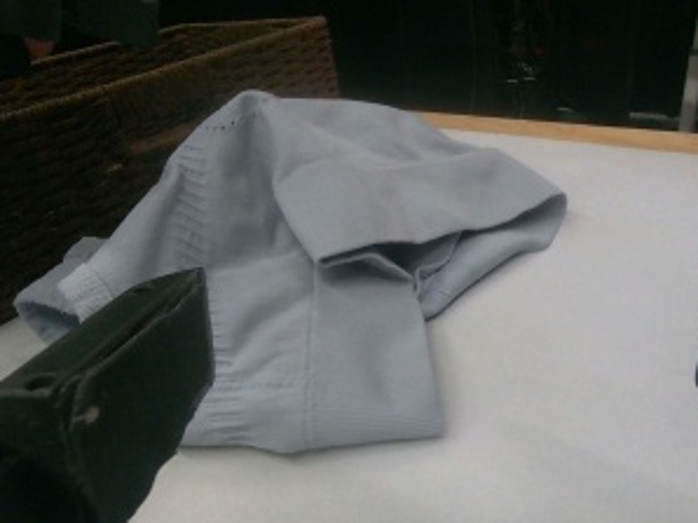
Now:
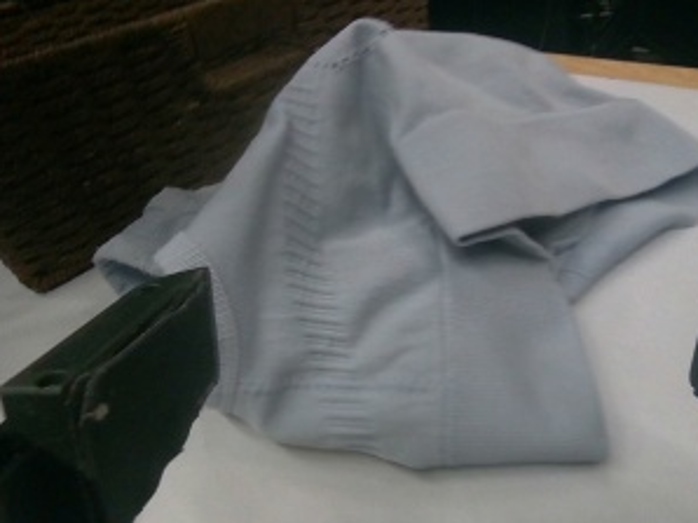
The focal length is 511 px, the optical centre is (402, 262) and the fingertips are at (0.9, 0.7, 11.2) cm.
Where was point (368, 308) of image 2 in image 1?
[248, 323]
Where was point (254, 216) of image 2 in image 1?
[147, 250]
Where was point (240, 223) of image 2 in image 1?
[134, 255]
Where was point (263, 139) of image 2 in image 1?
[158, 188]
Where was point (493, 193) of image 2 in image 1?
[351, 224]
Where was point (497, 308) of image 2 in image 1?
[358, 318]
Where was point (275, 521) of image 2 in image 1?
[163, 509]
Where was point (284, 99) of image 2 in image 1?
[178, 156]
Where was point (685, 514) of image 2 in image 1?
[501, 470]
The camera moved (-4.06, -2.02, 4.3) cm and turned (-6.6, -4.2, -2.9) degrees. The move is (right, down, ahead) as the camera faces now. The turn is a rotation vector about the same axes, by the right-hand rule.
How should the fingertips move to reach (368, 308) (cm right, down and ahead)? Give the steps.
Same point in image 1: (248, 323)
Lens distortion: small
Corrected for the turn = (248, 323) rotated by (6.6, 4.2, 2.9) degrees = (288, 257)
Parallax in x = 288 - 368 = -80 px
Pixels from centre = 288 - 402 = -114 px
Depth = (focal length × move right - pixels from centre × move ahead) / parallax = (511 × (-4.06) - (-114) × 4.3) / (-80) = (-2074.66 - (-490.2)) / (-80) = -1584.46 / (-80) = 19.8 cm
Right of the camera = (x - centre x) × depth / focal length = (368 - 402) × 19.8 / 511 = -1.3 cm
Down from the camera = (y - centre y) × depth / focal length = (308 - 262) × 19.8 / 511 = 1.8 cm
Offset = (right, down, depth) - fingertips = (-1.3, 1.8, 19.8) - (0.9, 0.7, 11.2) = (-2.2, 1.1, 8.6) cm
Is that point where the fingertips would close? no
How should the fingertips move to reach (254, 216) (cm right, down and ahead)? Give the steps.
Same point in image 1: (147, 250)
Lens distortion: small
Corrected for the turn = (147, 250) rotated by (6.6, 4.2, 2.9) degrees = (192, 180)
Parallax in x = 192 - 254 = -62 px
Pixels from centre = 192 - 402 = -210 px
Depth = (focal length × move right - pixels from centre × move ahead) / parallax = (511 × (-4.06) - (-210) × 4.3) / (-62) = (-2074.66 - (-903)) / (-62) = -1171.66 / (-62) = 18.9 cm
Right of the camera = (x - centre x) × depth / focal length = (254 - 402) × 18.9 / 511 = -5.5 cm
Down from the camera = (y - centre y) × depth / focal length = (216 - 262) × 18.9 / 511 = -1.7 cm
Offset = (right, down, depth) - fingertips = (-5.5, -1.7, 18.9) - (0.9, 0.7, 11.2) = (-6.4, -2.4, 7.7) cm
Is that point where the fingertips would close? no
